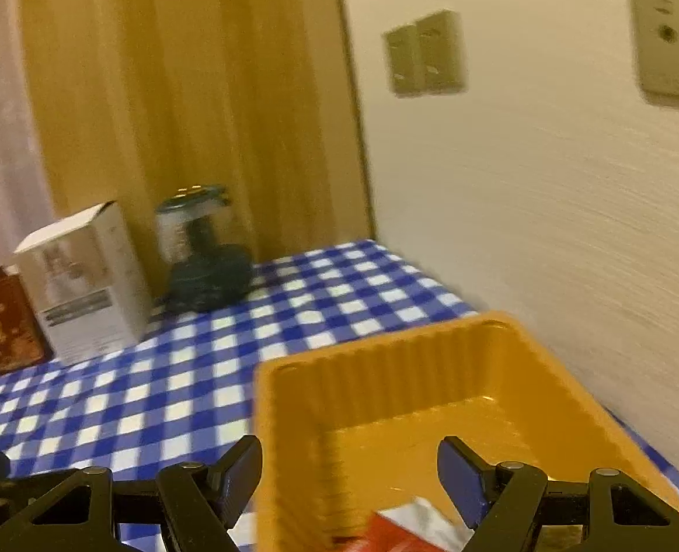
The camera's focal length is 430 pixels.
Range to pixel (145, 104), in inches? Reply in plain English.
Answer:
About 23.1 inches from the camera.
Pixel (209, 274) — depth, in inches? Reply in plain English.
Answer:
23.0 inches.
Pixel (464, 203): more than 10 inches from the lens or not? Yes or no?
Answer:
yes
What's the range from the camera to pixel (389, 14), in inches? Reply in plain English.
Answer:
Depth: 19.8 inches.
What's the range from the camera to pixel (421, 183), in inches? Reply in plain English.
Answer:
About 22.3 inches.
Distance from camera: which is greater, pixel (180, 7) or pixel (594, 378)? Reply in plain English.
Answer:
That's pixel (180, 7).
